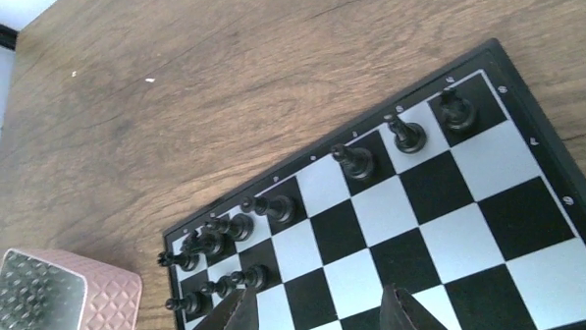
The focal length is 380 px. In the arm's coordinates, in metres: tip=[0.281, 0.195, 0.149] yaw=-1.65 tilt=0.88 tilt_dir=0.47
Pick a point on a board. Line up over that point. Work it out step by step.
Board: pixel (485, 222)
Where the gripper would land: (446, 297)
Offset right in the picture ≈ 0.022 m
Offset up in the picture ≈ 0.036 m
Picture right, in the arm's axes = (cos(yaw), sin(yaw)) = (cos(-1.65), sin(-1.65)) = (-0.079, -0.997)
Picture up, in the arm's axes = (-sin(yaw), cos(yaw)) = (0.997, -0.079)
Move = offset right * picture right + offset up * picture up = 0.022 * (-0.079, -0.997) + 0.036 * (0.997, -0.079) = (0.034, -0.025) m
Goal = tip + move = (0.281, 0.195) + (0.034, -0.025) = (0.315, 0.170) m
Length of the move = sqrt(0.034^2 + (-0.025)^2) = 0.042 m
Lined up to begin with (within 0.02 m)? 0.042 >= 0.02, so no
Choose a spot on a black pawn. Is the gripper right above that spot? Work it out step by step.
Black pawn: pixel (356, 163)
Where the gripper would land: (446, 297)
Offset right in the picture ≈ -0.039 m
Offset up in the picture ≈ 0.072 m
Picture right, in the arm's axes = (cos(yaw), sin(yaw)) = (cos(-1.65), sin(-1.65)) = (-0.079, -0.997)
Picture up, in the arm's axes = (-sin(yaw), cos(yaw)) = (0.997, -0.079)
Move = offset right * picture right + offset up * picture up = -0.039 * (-0.079, -0.997) + 0.072 * (0.997, -0.079) = (0.075, 0.033) m
Goal = tip + move = (0.281, 0.195) + (0.075, 0.033) = (0.356, 0.228) m
Length of the move = sqrt(0.075^2 + 0.033^2) = 0.082 m
Lined up (within 0.02 m)? 0.082 >= 0.02, so no
